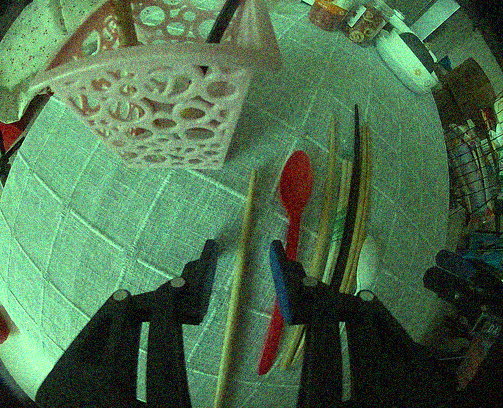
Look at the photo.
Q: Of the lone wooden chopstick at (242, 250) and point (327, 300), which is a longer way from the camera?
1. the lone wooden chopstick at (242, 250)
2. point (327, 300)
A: 1
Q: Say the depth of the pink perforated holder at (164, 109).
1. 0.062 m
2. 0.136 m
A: 1
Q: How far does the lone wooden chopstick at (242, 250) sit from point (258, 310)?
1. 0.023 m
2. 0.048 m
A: 2
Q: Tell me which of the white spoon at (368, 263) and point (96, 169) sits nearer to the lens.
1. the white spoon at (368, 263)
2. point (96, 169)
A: 2
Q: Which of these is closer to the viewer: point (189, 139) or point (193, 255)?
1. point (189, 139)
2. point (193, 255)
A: 1
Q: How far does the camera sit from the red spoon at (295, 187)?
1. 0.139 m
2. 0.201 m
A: 1
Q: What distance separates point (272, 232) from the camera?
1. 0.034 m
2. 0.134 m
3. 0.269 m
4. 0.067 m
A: 2
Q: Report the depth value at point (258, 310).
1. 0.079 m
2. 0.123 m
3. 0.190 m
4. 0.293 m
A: 2
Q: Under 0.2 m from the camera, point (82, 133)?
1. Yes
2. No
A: 1
